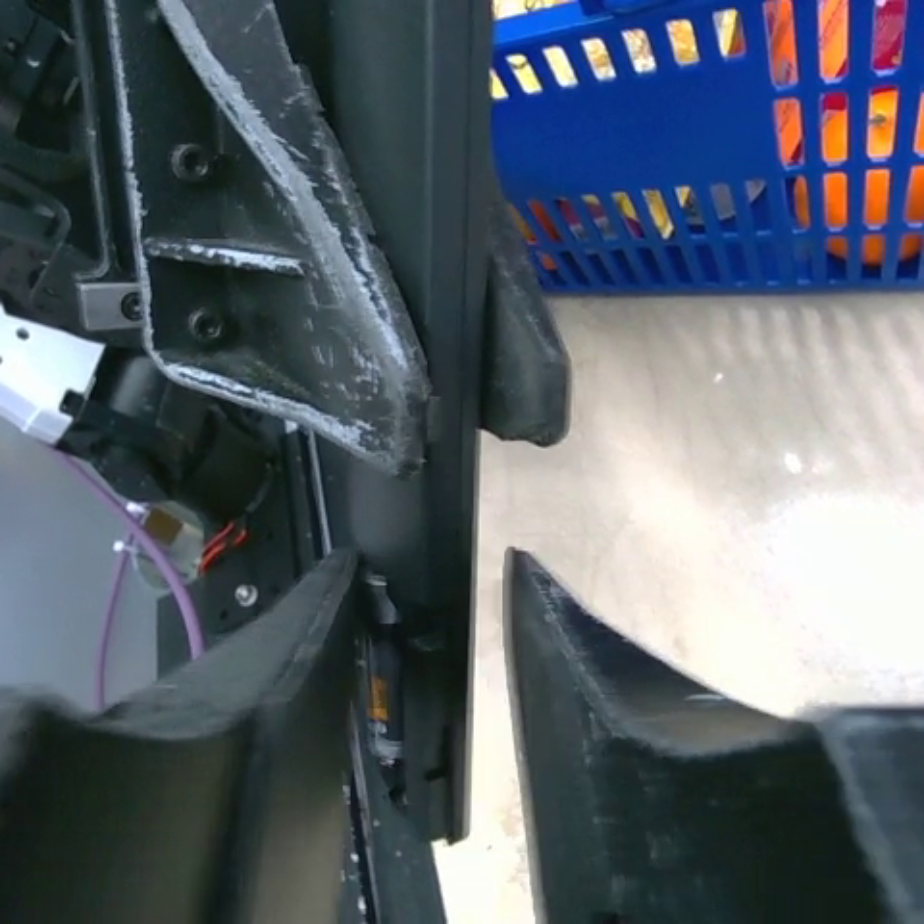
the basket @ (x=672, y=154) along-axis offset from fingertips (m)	0.23
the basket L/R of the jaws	right
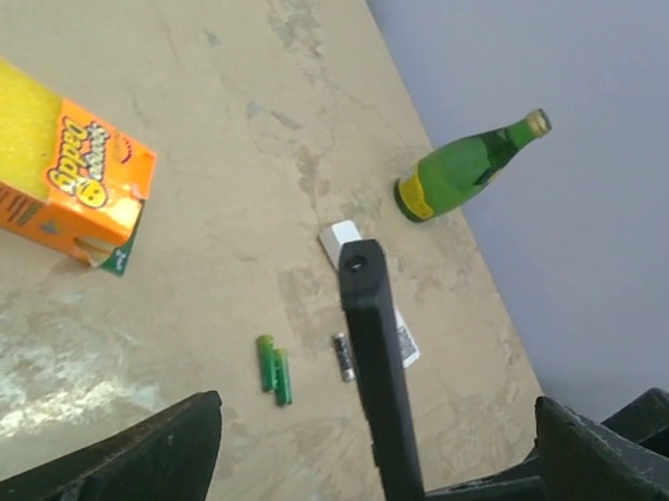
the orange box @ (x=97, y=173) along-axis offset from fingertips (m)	0.18
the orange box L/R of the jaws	left
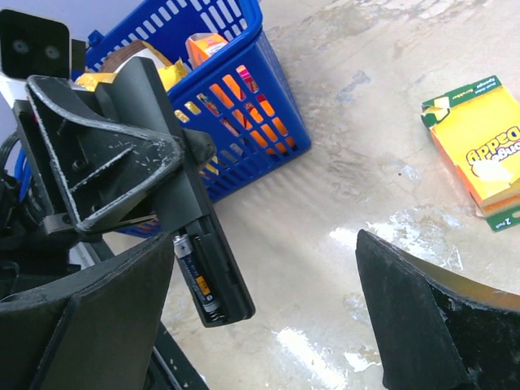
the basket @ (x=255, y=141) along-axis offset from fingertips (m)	0.23
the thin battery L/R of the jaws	left
